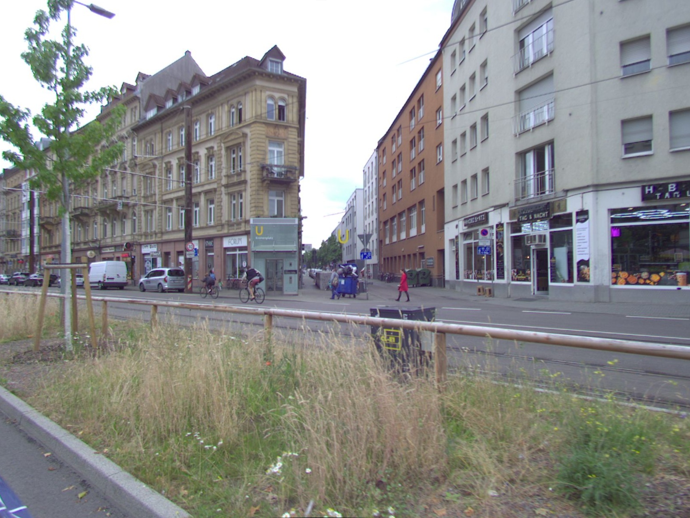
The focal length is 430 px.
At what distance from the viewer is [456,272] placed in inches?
1186

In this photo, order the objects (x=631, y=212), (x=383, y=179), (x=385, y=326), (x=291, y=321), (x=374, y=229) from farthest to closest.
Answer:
1. (x=374, y=229)
2. (x=383, y=179)
3. (x=631, y=212)
4. (x=291, y=321)
5. (x=385, y=326)

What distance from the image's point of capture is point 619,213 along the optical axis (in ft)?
63.8

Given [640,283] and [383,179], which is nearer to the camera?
[640,283]

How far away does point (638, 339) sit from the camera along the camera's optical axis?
8.98m

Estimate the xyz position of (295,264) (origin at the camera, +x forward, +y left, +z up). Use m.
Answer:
(25.43, 2.95, -0.33)

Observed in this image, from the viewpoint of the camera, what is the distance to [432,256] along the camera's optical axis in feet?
114

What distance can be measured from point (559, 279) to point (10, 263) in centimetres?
7502

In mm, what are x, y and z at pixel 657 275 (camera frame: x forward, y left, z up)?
(16409, -11433, -595)

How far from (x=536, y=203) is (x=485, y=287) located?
619 centimetres

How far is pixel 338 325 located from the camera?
11308 millimetres

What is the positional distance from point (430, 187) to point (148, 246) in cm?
2677

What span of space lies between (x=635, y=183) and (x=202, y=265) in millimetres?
29131

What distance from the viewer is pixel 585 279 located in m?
17.7

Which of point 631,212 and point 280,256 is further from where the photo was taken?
point 280,256

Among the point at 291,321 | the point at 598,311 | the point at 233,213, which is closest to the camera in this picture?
the point at 291,321

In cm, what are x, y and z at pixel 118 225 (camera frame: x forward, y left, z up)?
(4525, 2449, 353)

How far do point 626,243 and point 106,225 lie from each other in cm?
4813

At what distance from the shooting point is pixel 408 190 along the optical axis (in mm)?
42240

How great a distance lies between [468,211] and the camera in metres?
26.9

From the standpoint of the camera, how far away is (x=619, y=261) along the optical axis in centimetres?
1717

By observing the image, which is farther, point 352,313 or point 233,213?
point 233,213

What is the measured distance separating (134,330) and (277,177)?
24.0 metres
